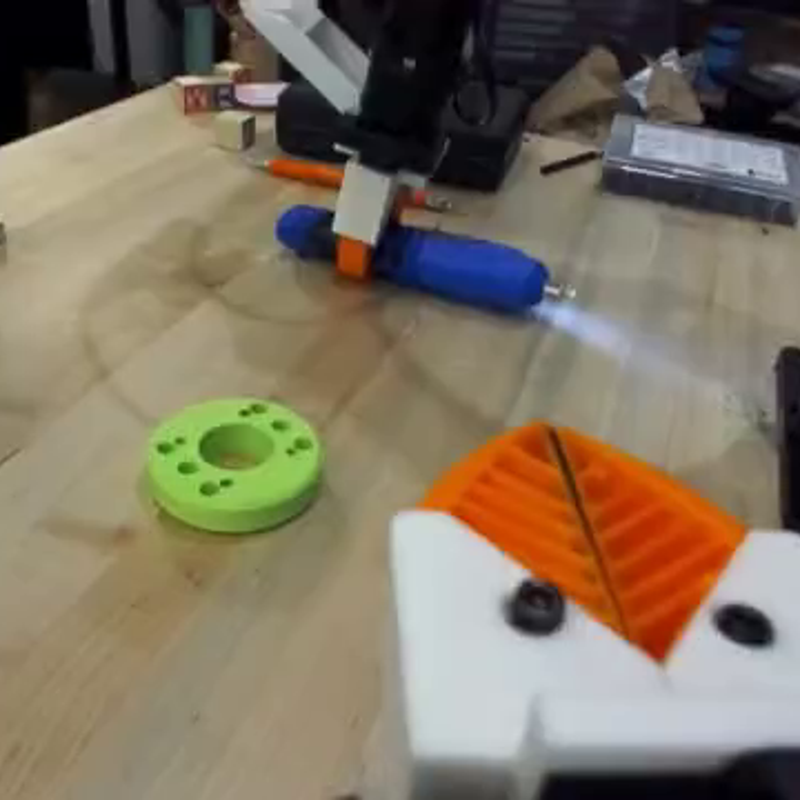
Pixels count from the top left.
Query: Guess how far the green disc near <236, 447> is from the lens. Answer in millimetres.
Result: 426 millimeters.
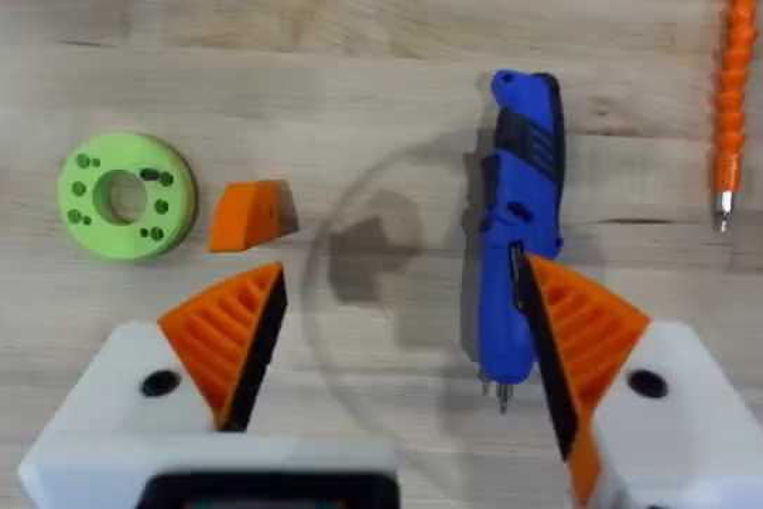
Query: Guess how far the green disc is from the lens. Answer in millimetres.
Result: 350 millimeters.
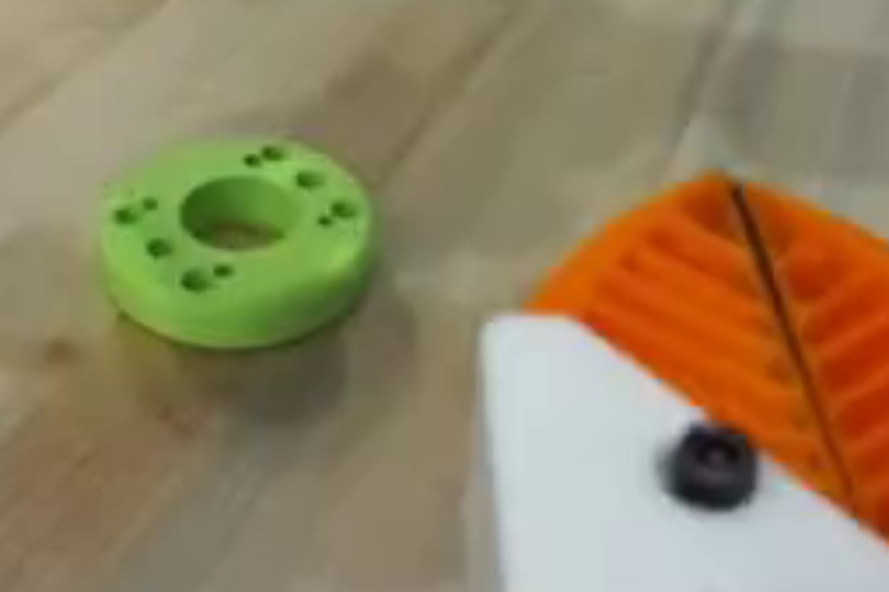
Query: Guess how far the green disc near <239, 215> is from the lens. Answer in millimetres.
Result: 427 millimeters.
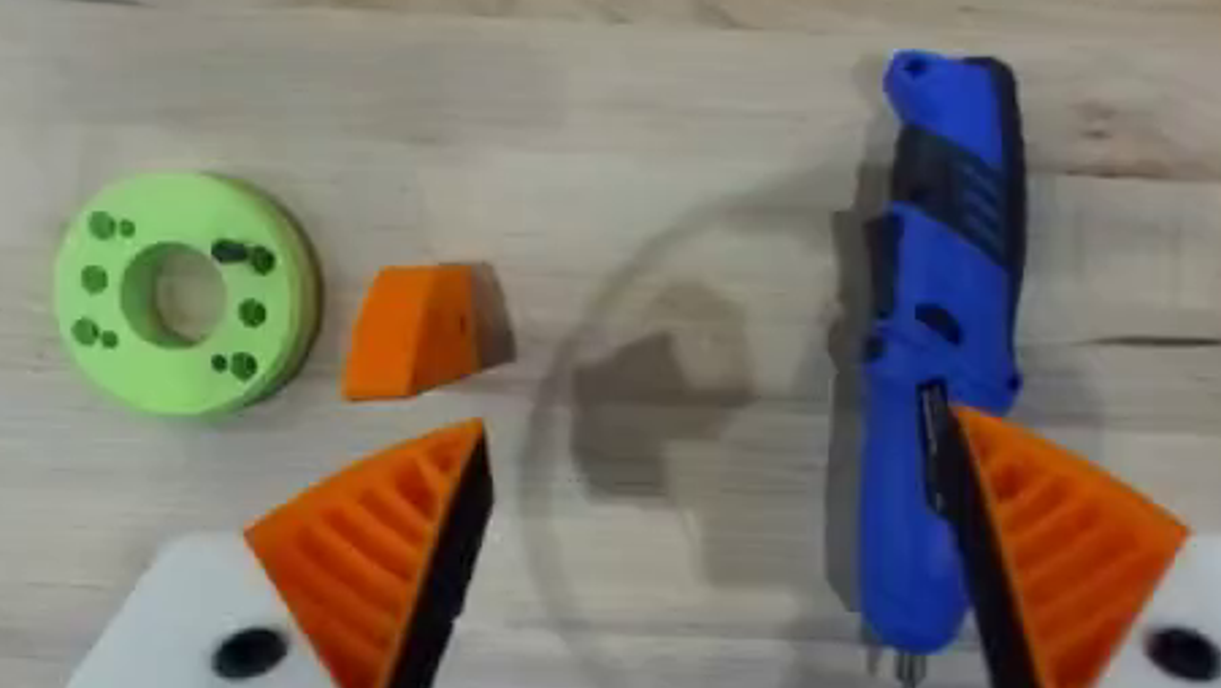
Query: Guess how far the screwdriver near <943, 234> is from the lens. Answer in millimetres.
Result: 330 millimeters.
